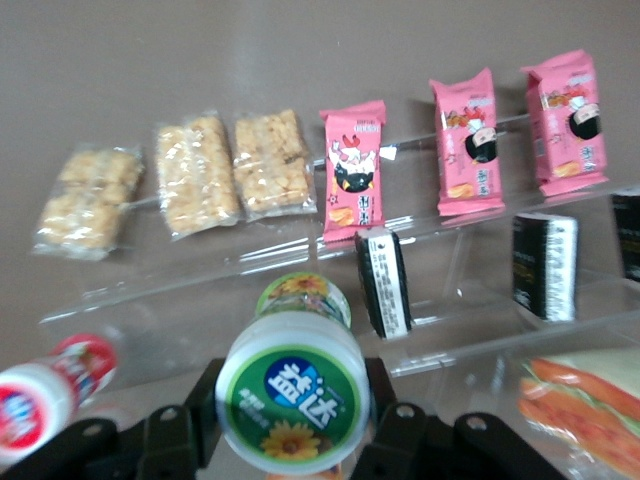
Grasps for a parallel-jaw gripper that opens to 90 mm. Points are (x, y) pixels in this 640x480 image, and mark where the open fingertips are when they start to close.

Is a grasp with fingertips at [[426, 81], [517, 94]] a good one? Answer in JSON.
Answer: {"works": false, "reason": "off_balance"}

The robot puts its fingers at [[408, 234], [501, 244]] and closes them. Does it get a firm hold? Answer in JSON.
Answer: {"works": false, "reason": "slips"}

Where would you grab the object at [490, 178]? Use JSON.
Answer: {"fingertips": [[417, 180], [500, 153]]}

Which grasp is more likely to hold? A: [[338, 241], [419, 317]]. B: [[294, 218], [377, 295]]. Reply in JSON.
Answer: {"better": "A", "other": "finger_hits_object"}

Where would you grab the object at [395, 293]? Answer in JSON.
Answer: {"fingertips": [[346, 286], [413, 273]]}

